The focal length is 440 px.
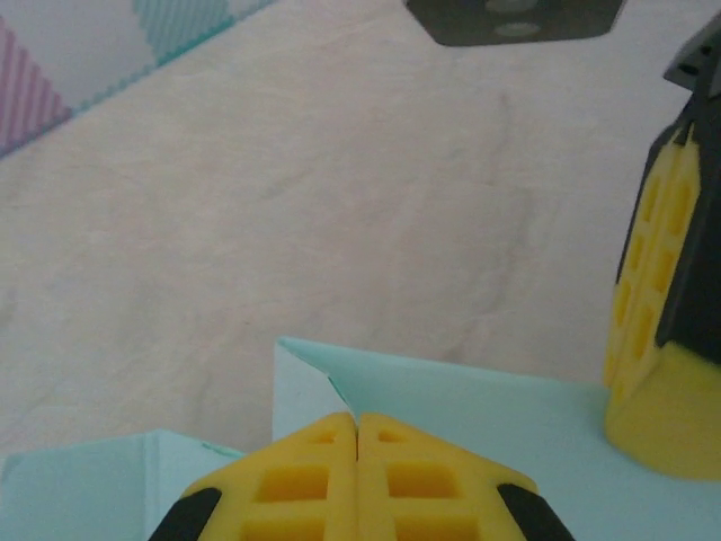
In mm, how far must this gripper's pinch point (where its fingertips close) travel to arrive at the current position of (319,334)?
142

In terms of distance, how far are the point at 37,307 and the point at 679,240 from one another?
29.8 cm

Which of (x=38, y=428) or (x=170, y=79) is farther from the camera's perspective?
(x=170, y=79)

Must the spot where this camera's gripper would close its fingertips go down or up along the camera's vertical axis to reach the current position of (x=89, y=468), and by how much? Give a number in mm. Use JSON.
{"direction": "down", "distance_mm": 56}

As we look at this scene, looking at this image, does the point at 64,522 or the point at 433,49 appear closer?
the point at 64,522

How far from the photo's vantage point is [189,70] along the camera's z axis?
1.214 ft

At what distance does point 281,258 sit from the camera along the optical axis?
26.1 cm

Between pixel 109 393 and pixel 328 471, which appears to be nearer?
pixel 328 471

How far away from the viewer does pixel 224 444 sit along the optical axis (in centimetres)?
20.6

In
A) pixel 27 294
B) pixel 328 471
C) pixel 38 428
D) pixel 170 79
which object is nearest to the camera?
pixel 328 471

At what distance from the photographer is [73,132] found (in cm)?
33.5

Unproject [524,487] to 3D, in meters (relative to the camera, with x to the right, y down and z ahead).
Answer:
(0.024, 0.031, 0.062)

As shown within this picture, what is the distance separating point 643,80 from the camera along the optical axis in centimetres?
33.0

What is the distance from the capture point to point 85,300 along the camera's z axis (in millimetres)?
253

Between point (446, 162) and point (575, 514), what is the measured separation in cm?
23.3

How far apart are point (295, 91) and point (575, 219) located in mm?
225

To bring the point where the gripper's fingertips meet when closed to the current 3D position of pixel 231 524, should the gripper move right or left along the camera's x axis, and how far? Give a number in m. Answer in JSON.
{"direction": "left", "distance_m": 0.016}

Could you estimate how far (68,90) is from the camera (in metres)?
0.36

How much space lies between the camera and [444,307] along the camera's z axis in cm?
23.8

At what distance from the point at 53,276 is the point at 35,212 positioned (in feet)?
0.20

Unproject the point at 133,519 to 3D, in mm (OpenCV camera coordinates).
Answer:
(-96, 108, 191)

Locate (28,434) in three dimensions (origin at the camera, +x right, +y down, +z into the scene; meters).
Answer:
(-0.158, 0.079, 0.213)

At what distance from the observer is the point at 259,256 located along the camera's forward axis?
26.3cm

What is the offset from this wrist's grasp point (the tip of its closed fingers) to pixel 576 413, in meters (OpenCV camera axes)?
(0.051, -0.002, 0.009)

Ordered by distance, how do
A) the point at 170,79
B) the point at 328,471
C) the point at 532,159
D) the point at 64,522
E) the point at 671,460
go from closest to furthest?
the point at 328,471 → the point at 671,460 → the point at 64,522 → the point at 532,159 → the point at 170,79

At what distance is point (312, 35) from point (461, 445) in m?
0.38

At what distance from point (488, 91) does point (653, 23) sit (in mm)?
172
